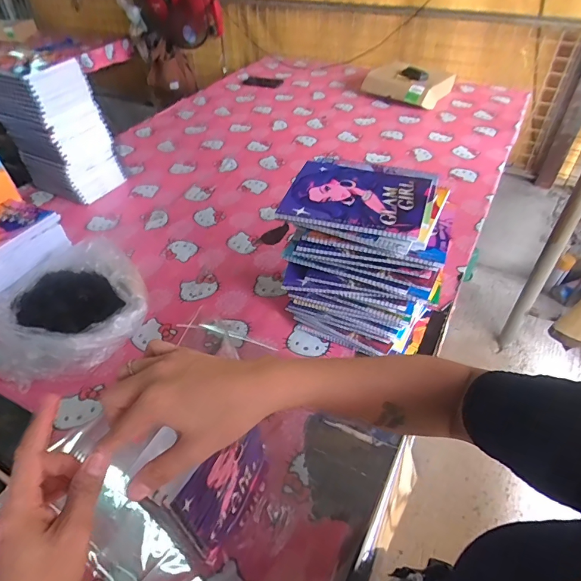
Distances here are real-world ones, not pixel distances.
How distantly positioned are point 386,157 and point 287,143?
34.2 centimetres

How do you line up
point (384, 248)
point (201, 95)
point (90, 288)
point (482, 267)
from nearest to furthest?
point (384, 248)
point (90, 288)
point (201, 95)
point (482, 267)

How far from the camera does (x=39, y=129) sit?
1.023m

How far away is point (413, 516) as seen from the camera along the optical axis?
137.0cm

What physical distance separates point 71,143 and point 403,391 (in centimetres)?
106.0

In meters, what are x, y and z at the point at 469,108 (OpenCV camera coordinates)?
(0.699, -0.708, 1.583)

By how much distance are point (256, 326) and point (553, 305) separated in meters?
2.018

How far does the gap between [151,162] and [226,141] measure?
0.857ft

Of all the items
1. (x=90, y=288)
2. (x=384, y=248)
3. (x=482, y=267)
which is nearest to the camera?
(x=384, y=248)

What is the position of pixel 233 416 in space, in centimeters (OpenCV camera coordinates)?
(-4.2, 9.2, 29.9)

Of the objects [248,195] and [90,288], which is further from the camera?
[248,195]

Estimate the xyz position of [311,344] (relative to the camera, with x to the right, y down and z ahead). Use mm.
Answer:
(40, 100, 758)

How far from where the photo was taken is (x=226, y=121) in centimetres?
152.5

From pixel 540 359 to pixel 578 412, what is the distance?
183.8 cm

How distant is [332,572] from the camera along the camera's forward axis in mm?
519

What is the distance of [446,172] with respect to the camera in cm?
126.3

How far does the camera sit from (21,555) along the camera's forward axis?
0.896 ft

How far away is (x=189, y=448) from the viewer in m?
0.293

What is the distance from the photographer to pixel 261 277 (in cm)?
88.1

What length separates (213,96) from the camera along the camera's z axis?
5.448 ft

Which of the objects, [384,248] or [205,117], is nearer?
[384,248]

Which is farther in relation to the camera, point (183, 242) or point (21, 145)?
point (21, 145)

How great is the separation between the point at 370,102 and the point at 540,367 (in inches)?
55.13
